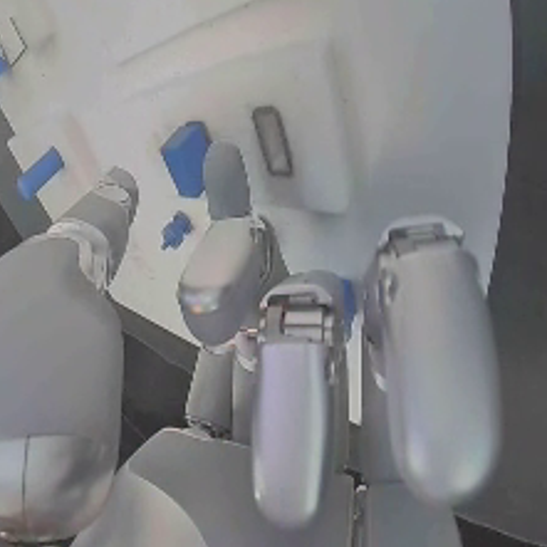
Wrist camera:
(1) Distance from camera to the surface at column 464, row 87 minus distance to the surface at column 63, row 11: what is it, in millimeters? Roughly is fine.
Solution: -43
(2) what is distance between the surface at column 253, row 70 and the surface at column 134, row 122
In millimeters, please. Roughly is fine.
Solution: 86
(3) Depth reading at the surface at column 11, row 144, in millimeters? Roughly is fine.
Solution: 252
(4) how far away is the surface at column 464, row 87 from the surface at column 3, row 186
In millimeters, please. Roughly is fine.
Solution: 613
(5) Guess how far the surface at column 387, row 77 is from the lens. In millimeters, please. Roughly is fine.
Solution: 94
